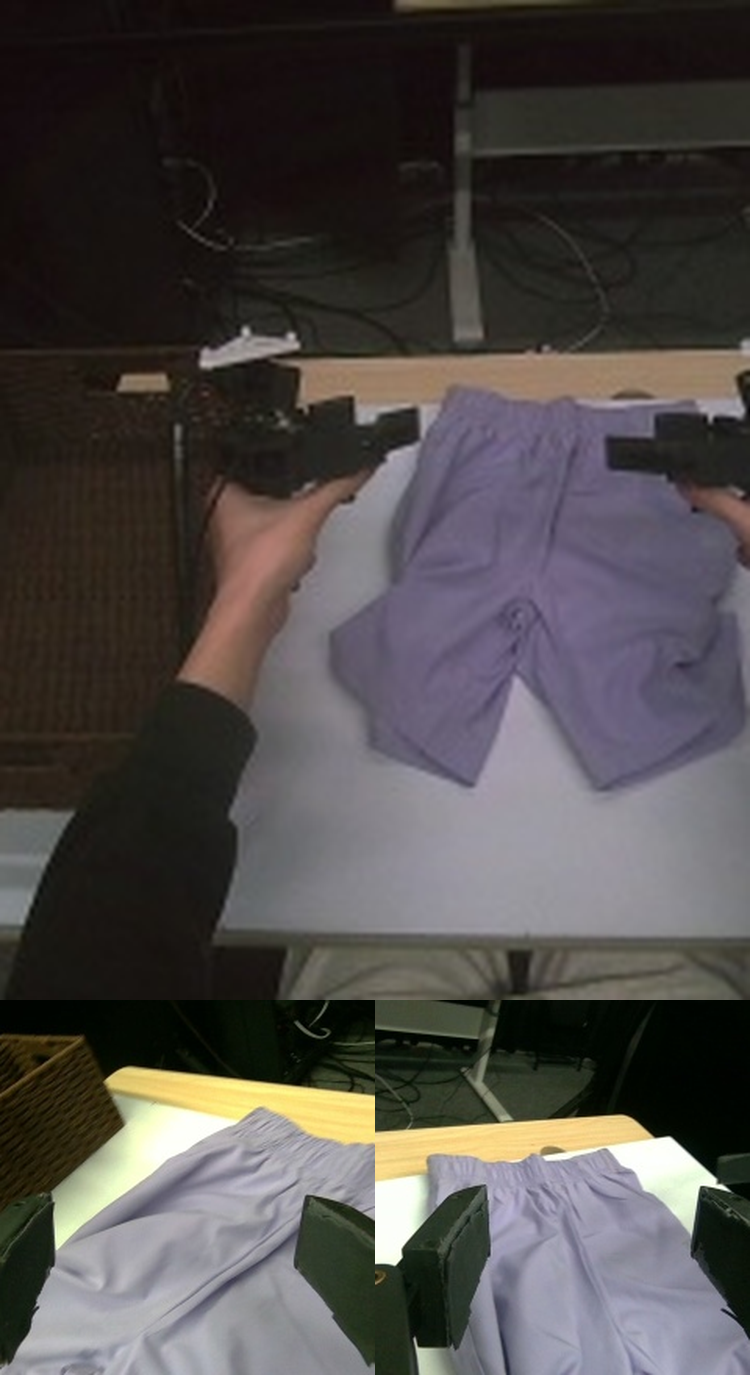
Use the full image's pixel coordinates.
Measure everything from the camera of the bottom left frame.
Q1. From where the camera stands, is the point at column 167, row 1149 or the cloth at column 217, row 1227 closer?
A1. The cloth at column 217, row 1227.

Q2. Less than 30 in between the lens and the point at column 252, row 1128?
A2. Yes.

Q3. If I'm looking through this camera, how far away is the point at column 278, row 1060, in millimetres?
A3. 1351 mm.

